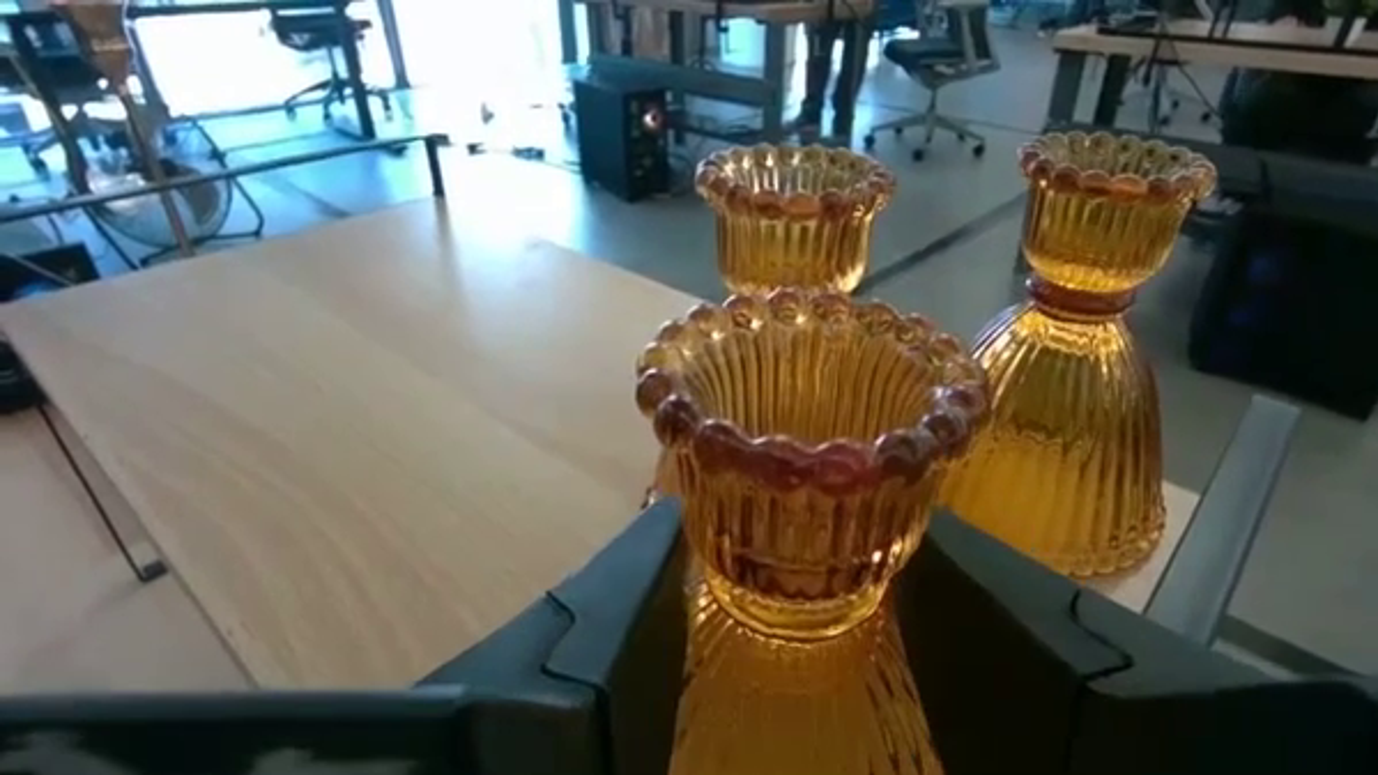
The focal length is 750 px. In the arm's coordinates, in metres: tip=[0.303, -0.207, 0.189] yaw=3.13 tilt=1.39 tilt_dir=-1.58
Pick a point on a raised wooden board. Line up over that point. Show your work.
Raised wooden board: at (346, 438)
Where the gripper would land: (805, 533)
Error right in the image ≈ -0.128 m
Error up in the image ≈ 0.104 m
Image right, in the arm's axes = (cos(yaw), sin(yaw)) = (cos(3.13), sin(3.13)) = (-1.000, 0.012)
Image up, in the arm's axes = (-sin(yaw), cos(yaw)) = (-0.012, -1.000)
Move = error right × image right + error up × image up = -0.128 × (-1.000, 0.012) + 0.104 × (-0.012, -1.000) = (0.127, -0.106) m
New position = tip + move = (0.303, -0.207) + (0.127, -0.106) = (0.430, -0.313) m
Length of the move = √(0.127² + (-0.106)²) = 0.165 m
Lined up before moving (within 0.02 m)? 0.165 ≥ 0.02, so no
